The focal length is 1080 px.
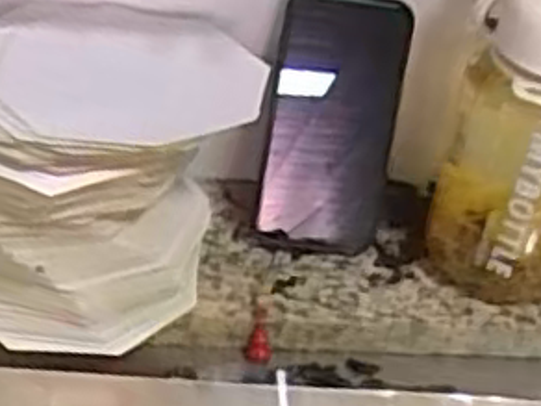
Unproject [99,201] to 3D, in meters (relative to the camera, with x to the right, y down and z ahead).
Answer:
(-0.085, -0.001, 0.535)

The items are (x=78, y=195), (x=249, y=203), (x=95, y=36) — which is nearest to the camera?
(x=78, y=195)

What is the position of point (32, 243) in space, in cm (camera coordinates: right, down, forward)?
(-12.0, 2.0, 53.9)

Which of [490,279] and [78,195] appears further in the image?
[490,279]

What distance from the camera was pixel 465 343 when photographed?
62.9 centimetres

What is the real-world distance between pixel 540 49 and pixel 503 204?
92mm

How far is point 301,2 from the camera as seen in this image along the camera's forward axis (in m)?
0.659

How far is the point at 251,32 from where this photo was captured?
2.212 feet

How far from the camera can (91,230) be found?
547mm

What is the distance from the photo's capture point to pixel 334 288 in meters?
0.631

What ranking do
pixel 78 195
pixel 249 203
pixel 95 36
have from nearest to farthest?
pixel 78 195 < pixel 95 36 < pixel 249 203

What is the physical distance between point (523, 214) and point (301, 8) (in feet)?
0.599

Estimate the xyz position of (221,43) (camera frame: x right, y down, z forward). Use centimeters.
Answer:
(-2.7, -8.7, 60.0)

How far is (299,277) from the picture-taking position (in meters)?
0.635

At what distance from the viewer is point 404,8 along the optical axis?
25.06 inches

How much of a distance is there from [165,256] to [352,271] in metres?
0.119

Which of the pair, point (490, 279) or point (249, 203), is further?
point (249, 203)

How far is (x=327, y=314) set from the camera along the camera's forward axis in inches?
24.25

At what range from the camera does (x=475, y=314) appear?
629 millimetres

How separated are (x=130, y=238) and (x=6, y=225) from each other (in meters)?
0.067

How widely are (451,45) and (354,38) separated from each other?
0.061 m

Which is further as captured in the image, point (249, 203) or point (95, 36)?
point (249, 203)

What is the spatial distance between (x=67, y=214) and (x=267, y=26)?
0.213 metres
